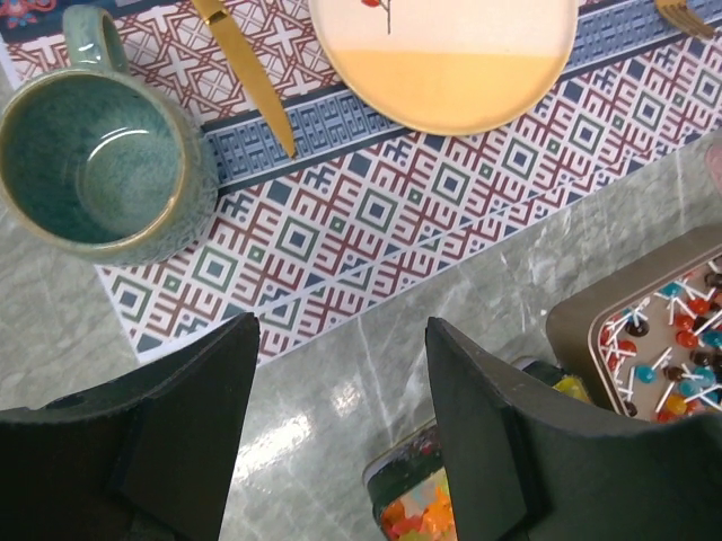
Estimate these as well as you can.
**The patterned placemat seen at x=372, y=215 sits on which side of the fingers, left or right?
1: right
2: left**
1

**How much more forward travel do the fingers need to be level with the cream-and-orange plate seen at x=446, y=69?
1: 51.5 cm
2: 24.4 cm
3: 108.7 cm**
2

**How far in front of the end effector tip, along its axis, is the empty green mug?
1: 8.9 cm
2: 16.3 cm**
2

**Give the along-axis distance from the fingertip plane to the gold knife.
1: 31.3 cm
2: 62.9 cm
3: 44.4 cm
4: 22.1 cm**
4

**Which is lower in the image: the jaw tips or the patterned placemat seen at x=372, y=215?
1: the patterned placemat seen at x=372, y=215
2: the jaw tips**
2

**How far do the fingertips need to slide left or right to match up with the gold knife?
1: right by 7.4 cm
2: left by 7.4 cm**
2

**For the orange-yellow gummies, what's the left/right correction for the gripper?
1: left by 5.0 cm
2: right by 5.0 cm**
2

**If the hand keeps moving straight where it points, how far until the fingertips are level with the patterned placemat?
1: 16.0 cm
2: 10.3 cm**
1

